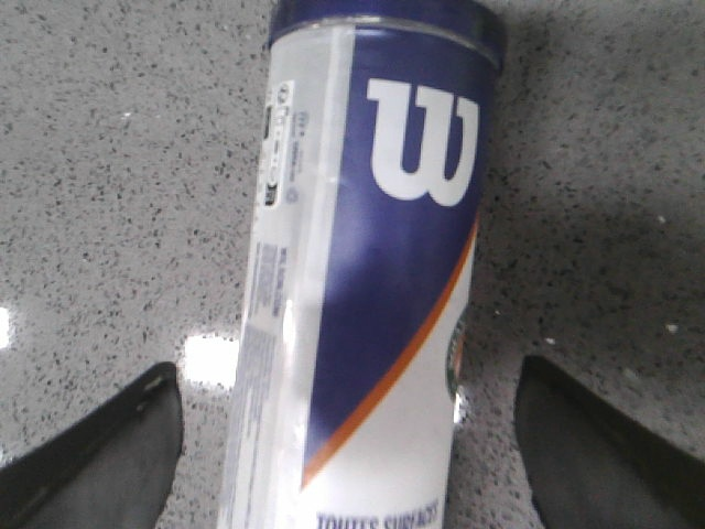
> I need to point straight at the can at (372, 160). How much left/right, how much up/down? Reply in plain English.
0.3 cm to the right and 4.2 cm up should do it.
> Range to the can at (372, 160)? Reply in plain English.
Approximately 14.7 cm.
